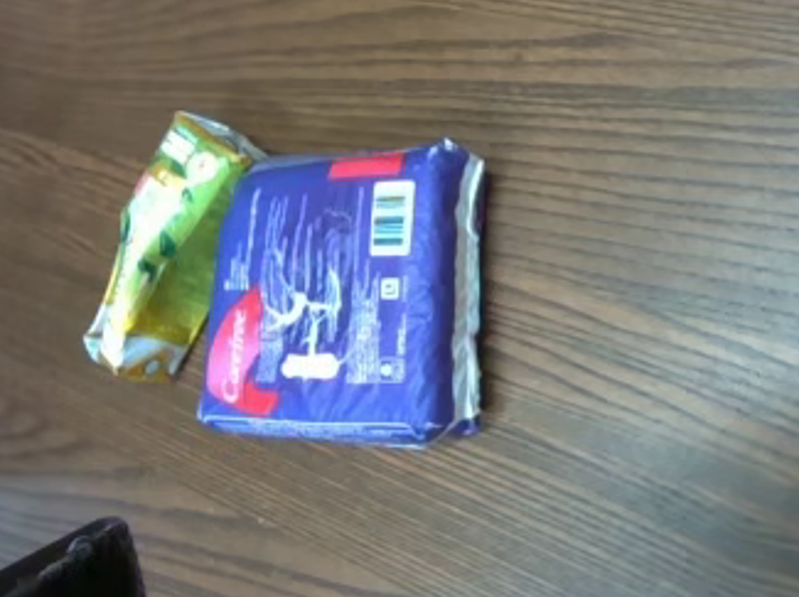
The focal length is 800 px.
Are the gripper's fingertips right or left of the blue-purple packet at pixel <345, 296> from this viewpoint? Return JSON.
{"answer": "right"}
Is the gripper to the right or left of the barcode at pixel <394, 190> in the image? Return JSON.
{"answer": "right"}
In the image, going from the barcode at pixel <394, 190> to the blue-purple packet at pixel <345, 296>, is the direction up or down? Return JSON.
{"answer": "down"}
